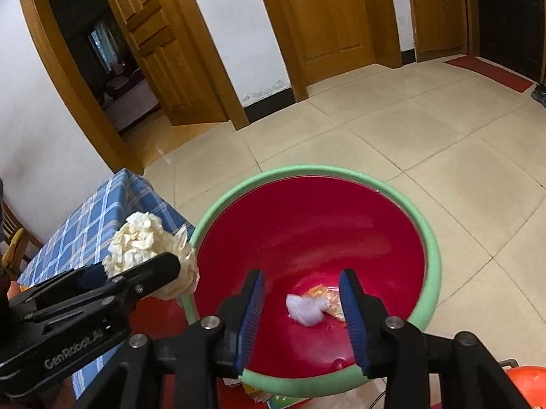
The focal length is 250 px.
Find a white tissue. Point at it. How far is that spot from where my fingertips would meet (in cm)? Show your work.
Where the fingertips would meet: at (302, 281), depth ≈ 12.9 cm
White tissue: at (307, 310), depth ≈ 39.1 cm
Forward = object depth − fingertip depth = 39.1 − 12.9 = 26.2 cm
Right of the fingertips ≈ 1.1 cm
Down from the fingertips ≈ 12.5 cm
Distance = √(forward² + right² + down²) = √(26.2² + 1.1² + 12.5²) = 29.0 cm
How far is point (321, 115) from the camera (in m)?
1.405
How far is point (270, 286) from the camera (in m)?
0.391
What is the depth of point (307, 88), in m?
1.736
